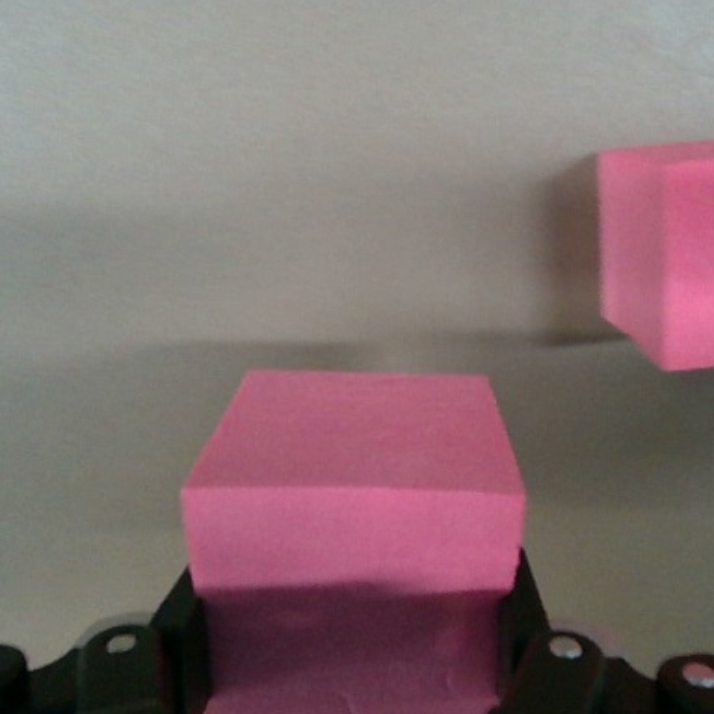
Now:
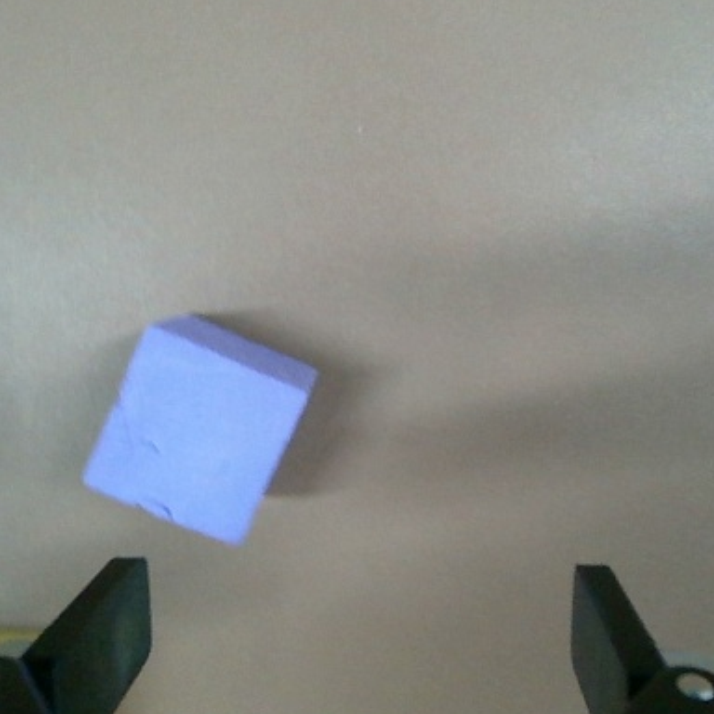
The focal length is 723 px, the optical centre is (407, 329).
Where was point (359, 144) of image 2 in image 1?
out of view
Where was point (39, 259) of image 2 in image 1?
out of view
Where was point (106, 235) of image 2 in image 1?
out of view
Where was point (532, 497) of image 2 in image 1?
out of view
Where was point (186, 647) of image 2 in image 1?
out of view
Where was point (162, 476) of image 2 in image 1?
out of view
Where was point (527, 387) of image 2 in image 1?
out of view
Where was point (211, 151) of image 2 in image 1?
out of view
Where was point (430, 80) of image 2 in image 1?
out of view
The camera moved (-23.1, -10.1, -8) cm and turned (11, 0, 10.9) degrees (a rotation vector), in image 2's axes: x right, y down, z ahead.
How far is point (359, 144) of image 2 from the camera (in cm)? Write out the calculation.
Same point in image 1: out of view, so can't triangulate
Estimated depth ≈ 30.0 cm
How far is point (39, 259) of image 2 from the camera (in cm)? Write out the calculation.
Same point in image 1: out of view, so can't triangulate
Estimated depth ≈ 29.4 cm
